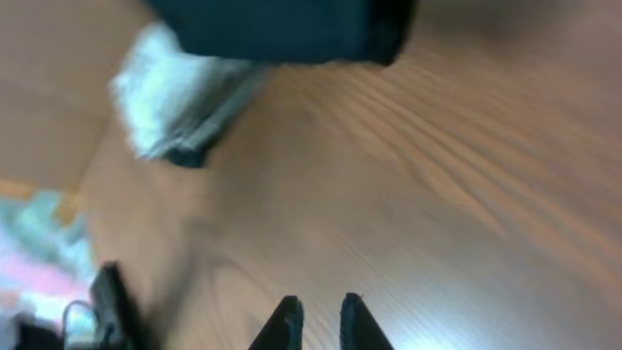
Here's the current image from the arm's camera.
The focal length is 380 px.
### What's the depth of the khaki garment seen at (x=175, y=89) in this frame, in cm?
50.8cm

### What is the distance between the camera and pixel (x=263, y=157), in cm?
46.4cm

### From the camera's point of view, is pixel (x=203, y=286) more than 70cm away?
No

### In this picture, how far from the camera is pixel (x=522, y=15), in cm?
29.3cm

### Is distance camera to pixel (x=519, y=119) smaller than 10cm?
No

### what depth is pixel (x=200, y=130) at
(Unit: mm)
516mm

